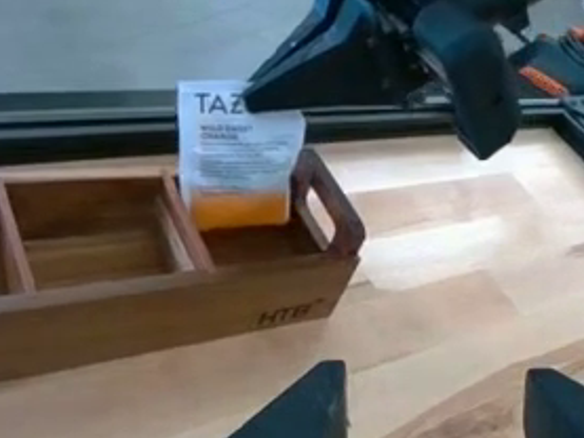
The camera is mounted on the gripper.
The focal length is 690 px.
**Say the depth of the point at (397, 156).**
Close to 53.3 cm.

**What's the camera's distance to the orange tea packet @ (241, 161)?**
Somewhere near 36.4 cm.

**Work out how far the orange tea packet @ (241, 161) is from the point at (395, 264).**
Around 13.3 cm, point to point.

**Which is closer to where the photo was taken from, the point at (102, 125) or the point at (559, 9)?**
Looks like the point at (102, 125).

